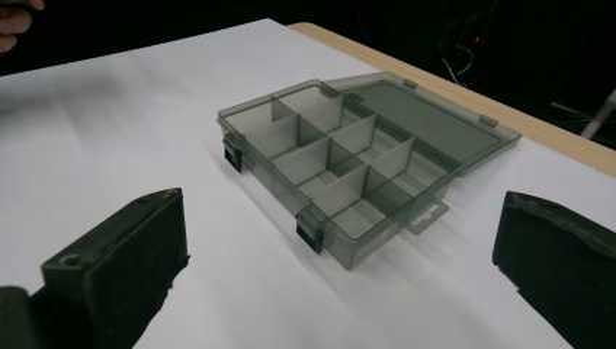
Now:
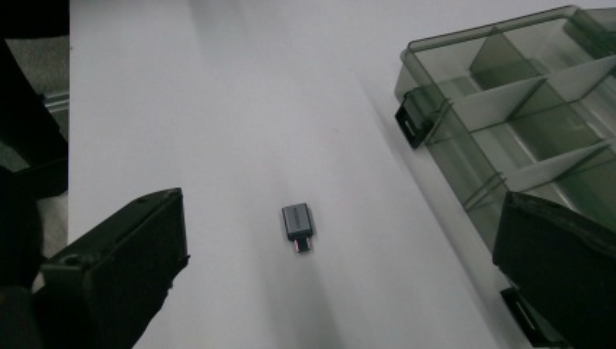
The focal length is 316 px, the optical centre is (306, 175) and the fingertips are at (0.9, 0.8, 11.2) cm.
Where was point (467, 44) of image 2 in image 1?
[258, 108]
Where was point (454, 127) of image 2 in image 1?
[258, 158]
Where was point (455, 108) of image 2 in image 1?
[258, 147]
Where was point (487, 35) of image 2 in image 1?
[269, 101]
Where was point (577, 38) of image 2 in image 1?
[329, 97]
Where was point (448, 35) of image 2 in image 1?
[243, 104]
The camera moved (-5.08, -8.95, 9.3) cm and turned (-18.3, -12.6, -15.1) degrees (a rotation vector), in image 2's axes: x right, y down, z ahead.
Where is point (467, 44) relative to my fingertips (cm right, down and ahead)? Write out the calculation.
Match in image 1: (258, 108)
Lens distortion: small
With the camera's turn undone = (258, 108) rotated by (18.3, 12.6, 15.1) degrees = (362, -11)
Parallax in x = 362 - 467 = -105 px
Pixels from centre = 362 - 306 = 56 px
Depth = (focal length · move right - pixels from centre · move ahead) / parallax = (316 · (-5.08) - 56 · 9.3) / (-105) = (-1605.28 - 520.8) / (-105) = -2126.08 / (-105) = 20.2 cm
Right of the camera = (x - centre x) · depth / focal length = (467 - 306) · 20.2 / 316 = 10.3 cm
Down from the camera = (y - centre y) · depth / focal length = (44 - 175) · 20.2 / 316 = -8.4 cm
From the fingertips = (right, down, depth) - fingertips = (10.3, -8.4, 20.2) - (0.9, 0.8, 11.2) = (9.4, -9.2, 9.0) cm
Between the fingers? no
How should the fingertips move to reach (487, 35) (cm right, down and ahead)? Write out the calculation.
Match in image 1: (269, 101)
Lens distortion: small
With the camera's turn undone = (269, 101) rotated by (18.3, 12.6, 15.1) degrees = (377, -17)
Parallax in x = 377 - 487 = -110 px
Pixels from centre = 377 - 306 = 71 px
Depth = (focal length · move right - pixels from centre · move ahead) / parallax = (316 · (-5.08) - 71 · 9.3) / (-110) = (-1605.28 - 660.3) / (-110) = -2265.58 / (-110) = 20.6 cm
Right of the camera = (x - centre x) · depth / focal length = (487 - 306) · 20.6 / 316 = 11.8 cm
Down from the camera = (y - centre y) · depth / focal length = (35 - 175) · 20.6 / 316 = -9.1 cm
From the fingertips = (right, down, depth) - fingertips = (11.8, -9.1, 20.6) - (0.9, 0.8, 11.2) = (10.9, -9.9, 9.4) cm
Between the fingers? no
